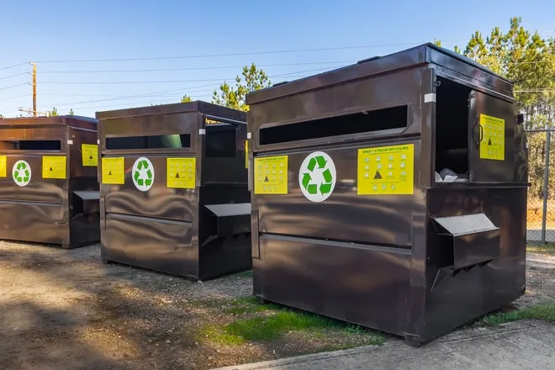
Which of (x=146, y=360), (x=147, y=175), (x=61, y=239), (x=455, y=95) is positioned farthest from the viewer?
(x=61, y=239)

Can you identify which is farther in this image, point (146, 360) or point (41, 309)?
point (41, 309)

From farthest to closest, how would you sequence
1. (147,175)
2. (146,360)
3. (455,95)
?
(147,175), (455,95), (146,360)

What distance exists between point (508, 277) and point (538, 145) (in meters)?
11.7

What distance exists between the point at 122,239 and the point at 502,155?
4471 mm

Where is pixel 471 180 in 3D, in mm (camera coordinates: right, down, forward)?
(1411, -34, 2830)

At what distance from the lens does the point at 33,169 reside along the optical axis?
6.48 metres

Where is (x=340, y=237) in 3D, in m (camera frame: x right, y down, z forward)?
(0.48, 0.40, 2.98)

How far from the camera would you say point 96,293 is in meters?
4.02

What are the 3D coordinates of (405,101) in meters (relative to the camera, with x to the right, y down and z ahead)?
(0.84, -0.55, 2.55)

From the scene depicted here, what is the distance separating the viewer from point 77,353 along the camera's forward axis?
260 centimetres

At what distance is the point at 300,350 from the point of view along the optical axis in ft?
8.68

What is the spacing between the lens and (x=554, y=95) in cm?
1745

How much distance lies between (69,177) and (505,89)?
6.11 metres

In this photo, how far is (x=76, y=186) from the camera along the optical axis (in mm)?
6395

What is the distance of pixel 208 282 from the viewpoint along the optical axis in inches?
178

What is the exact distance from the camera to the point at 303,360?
8.05 feet

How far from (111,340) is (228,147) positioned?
2810 millimetres

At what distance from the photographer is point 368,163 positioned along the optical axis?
277 cm

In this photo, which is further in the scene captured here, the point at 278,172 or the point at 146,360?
the point at 278,172

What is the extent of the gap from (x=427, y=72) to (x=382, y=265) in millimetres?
1316

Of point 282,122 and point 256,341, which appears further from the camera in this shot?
point 282,122

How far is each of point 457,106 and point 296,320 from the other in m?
2.26
